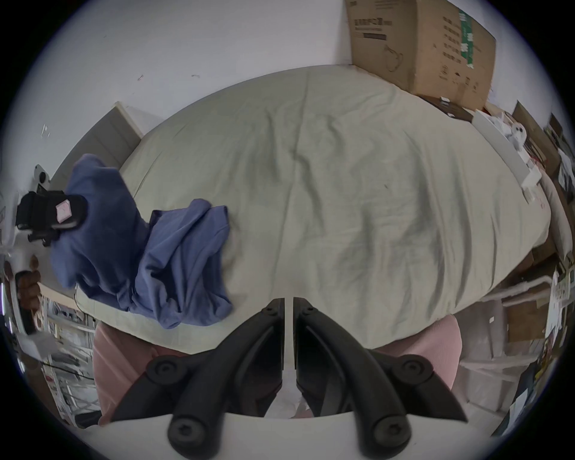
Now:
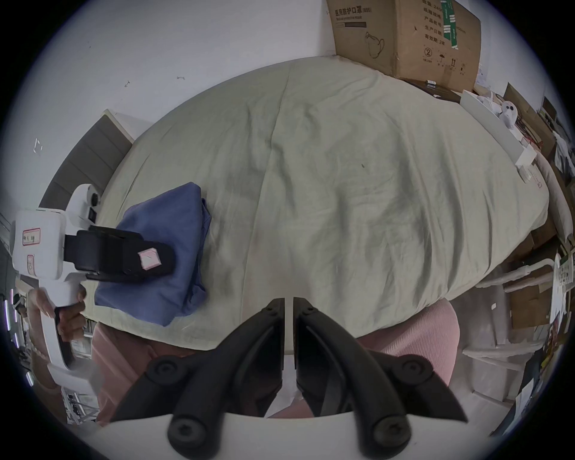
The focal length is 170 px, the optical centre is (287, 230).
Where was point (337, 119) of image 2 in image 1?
[359, 135]
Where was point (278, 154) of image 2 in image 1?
[304, 166]
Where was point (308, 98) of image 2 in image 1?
[329, 110]
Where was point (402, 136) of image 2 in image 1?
[421, 157]
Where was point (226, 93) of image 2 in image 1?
[242, 96]
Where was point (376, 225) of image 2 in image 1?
[398, 245]
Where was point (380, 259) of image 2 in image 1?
[400, 278]
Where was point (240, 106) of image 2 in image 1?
[258, 112]
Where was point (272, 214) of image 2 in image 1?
[300, 229]
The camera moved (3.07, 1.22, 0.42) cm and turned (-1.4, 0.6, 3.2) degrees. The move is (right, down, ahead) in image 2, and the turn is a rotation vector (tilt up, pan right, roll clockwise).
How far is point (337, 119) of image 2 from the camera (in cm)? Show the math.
Same point in image 1: (359, 135)
Lens distortion: too large to triangulate
Estimated depth ~ 25.8 cm
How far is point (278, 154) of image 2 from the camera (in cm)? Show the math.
Same point in image 1: (304, 166)
Lens distortion: small
Without the rotation = (304, 166) rotated by (1.4, -0.6, -3.2) degrees = (299, 160)
Parallax in x = 299 - 278 = 21 px
Pixels from centre = 299 - 287 = 12 px
Depth = (focal length * move right - pixels from centre * move ahead) / parallax = (170 * 3.07 - 12 * 0.42) / 21 = (521.9 - 5.04) / 21 = 516.86 / 21 = 24.6 cm
